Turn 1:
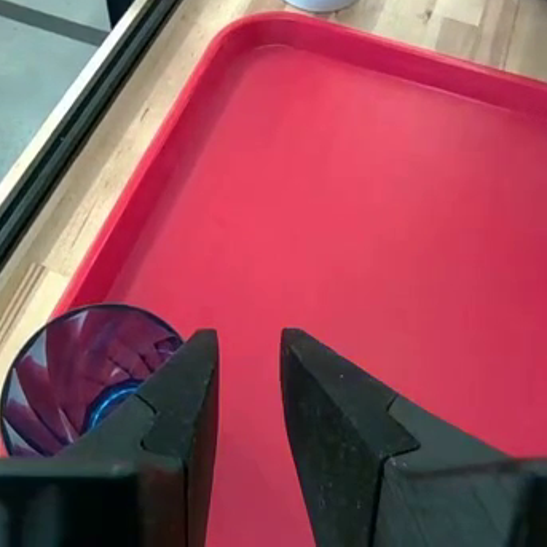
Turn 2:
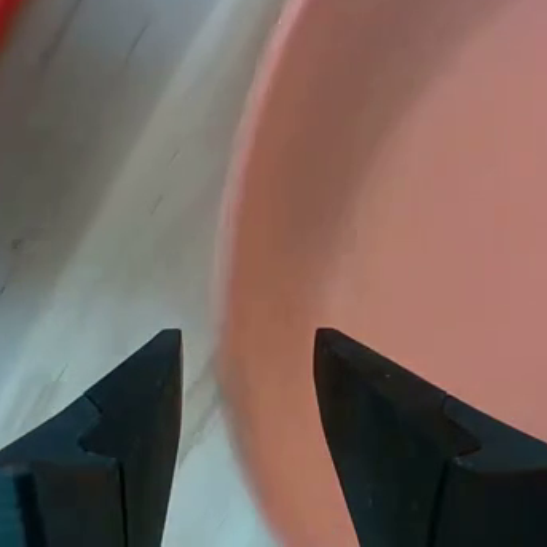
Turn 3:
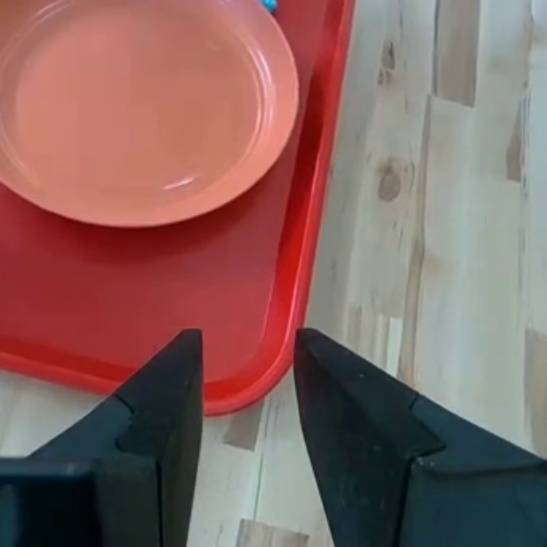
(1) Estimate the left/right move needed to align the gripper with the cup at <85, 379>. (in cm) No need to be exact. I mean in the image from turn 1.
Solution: 7 cm left
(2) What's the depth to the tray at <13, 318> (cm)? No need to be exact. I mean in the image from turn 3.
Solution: 34 cm
